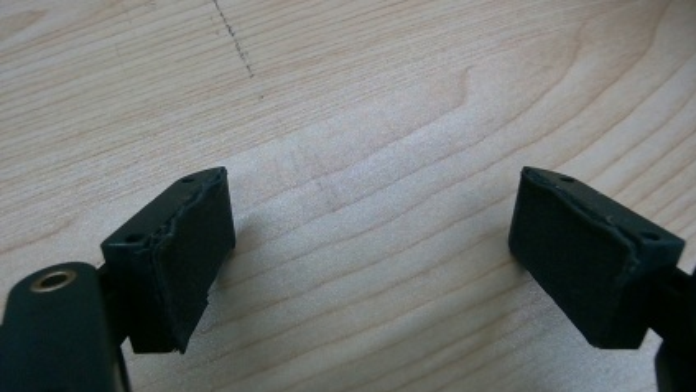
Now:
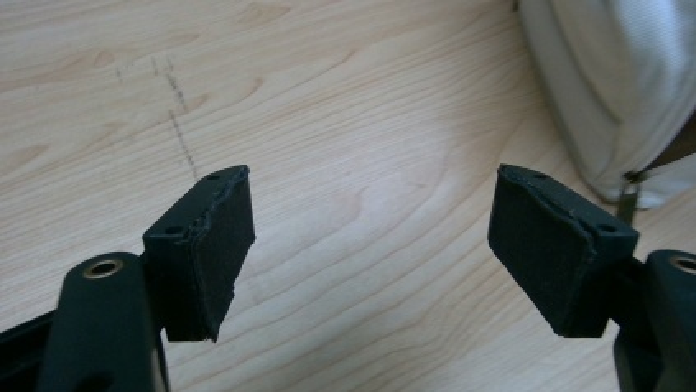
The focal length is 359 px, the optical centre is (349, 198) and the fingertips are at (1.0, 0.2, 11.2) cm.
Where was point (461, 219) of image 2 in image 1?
[610, 109]
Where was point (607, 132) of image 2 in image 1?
out of view
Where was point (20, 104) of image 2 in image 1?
out of view
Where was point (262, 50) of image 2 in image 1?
out of view
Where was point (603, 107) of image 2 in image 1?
out of view
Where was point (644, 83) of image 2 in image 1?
out of view
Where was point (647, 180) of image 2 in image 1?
out of view
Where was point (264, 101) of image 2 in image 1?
out of view
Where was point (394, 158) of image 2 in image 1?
[505, 32]
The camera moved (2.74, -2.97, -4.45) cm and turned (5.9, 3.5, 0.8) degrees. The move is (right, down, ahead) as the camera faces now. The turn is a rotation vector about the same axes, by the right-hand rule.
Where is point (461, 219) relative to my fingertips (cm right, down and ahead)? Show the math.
Match in image 1: (610, 109)
Lens distortion: small
Without the rotation = (610, 109) rotated by (-5.9, -3.5, -0.8) degrees = (572, 147)
Shift in x = 572 - 461 = 111 px
Pixels from centre = 572 - 349 = 223 px
Depth = (focal length * move right - pixels from centre * move ahead) / shift = (359 * 2.74 - 223 * (-4.45)) / 111 = (983.66 - (-992.35)) / 111 = 1976.01 / 111 = 17.8 cm
Right of the camera = (x - centre x) * depth / focal length = (461 - 349) * 17.8 / 359 = 5.6 cm
Down from the camera = (y - centre y) * depth / focal length = (219 - 198) * 17.8 / 359 = 1.0 cm
From the fingertips = (right, down, depth) - fingertips = (5.6, 1.0, 17.8) - (1.0, 0.2, 11.2) = (4.6, 0.8, 6.6) cm
Is that point where the fingertips would close? no
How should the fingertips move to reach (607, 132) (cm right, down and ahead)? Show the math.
Match in image 1: out of view, so can't triangulate
Estimated depth ~ 16.9 cm
Right of the camera ~ 12.4 cm
Down from the camera ~ -3.1 cm
From the fingertips = (right, down, depth) - fingertips = (12.4, -3.1, 16.9) - (1.0, 0.2, 11.2) = (11.4, -3.3, 5.7) cm
Is that point where the fingertips would close? no
